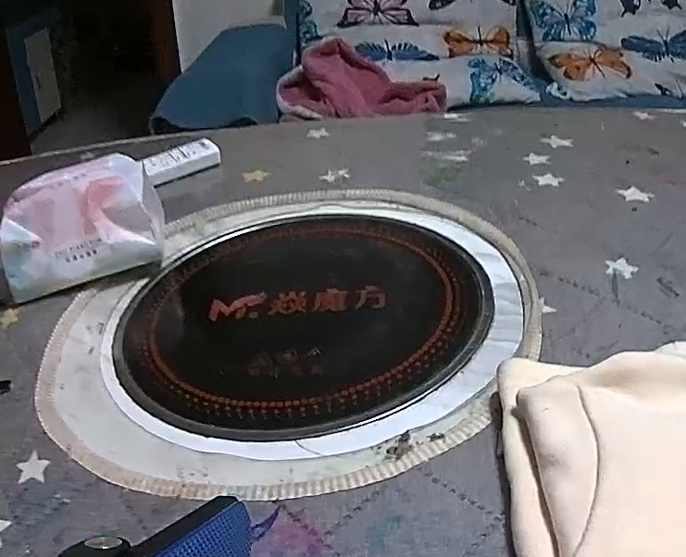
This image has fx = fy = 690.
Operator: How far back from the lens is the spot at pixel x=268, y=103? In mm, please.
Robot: Depth: 1485 mm.
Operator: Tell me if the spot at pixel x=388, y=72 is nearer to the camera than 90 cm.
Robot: no
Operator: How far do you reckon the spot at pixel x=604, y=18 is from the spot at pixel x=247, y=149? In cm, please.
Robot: I get 149.9 cm.
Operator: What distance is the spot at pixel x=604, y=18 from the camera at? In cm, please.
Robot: Roughly 176.0 cm.
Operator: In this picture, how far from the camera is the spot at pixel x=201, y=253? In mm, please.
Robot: It's 502 mm away.
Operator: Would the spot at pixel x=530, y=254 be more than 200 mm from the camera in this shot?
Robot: yes
